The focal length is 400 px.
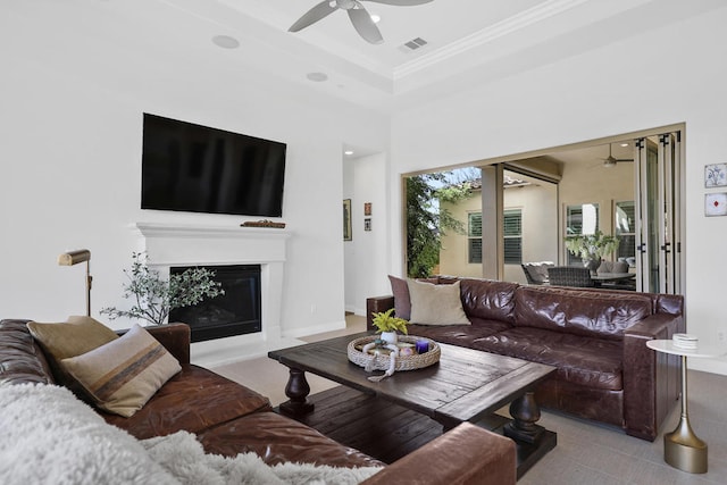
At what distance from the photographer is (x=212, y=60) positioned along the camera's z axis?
167 inches

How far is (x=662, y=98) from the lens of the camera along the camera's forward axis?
3.87 meters

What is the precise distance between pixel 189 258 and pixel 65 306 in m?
1.09

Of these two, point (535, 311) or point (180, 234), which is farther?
point (180, 234)

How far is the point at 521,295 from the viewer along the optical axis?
358 centimetres

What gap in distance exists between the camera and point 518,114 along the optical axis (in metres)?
4.91

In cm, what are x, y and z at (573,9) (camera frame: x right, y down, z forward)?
(194, -216, 374)

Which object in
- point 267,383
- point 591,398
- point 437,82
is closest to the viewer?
point 591,398

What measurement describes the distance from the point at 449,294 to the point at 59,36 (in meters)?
4.11

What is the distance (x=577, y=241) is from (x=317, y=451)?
20.1ft

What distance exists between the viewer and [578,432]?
2.44 m

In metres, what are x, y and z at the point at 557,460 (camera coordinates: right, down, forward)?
(1.02, 1.15, 2.12)

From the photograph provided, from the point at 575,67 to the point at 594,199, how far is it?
4018 mm

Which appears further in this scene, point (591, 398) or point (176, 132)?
point (176, 132)

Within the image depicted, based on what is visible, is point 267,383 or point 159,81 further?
point 159,81

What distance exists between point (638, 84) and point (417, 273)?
392cm

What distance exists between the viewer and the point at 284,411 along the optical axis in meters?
2.52

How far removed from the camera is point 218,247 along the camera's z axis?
4.34 meters

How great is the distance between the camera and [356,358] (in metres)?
2.31

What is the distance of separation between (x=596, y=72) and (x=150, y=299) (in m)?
5.00

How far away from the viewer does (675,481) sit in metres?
1.93

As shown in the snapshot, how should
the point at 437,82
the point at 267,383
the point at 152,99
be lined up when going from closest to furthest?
the point at 267,383
the point at 152,99
the point at 437,82

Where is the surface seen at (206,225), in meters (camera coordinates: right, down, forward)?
(-1.67, -0.18, 4.28)
